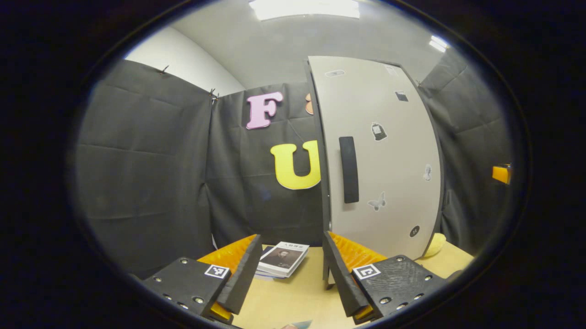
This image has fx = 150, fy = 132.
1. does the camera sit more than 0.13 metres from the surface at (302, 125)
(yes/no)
yes
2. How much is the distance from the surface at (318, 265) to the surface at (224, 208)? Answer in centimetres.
Close to 21.6 centimetres.
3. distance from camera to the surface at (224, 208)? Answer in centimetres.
I'd estimate 26.7 centimetres.
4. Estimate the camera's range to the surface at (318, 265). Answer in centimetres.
Estimated at 17.4 centimetres.
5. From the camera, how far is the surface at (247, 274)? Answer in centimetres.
7.0 centimetres.
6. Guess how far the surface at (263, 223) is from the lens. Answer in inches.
10.1 inches.
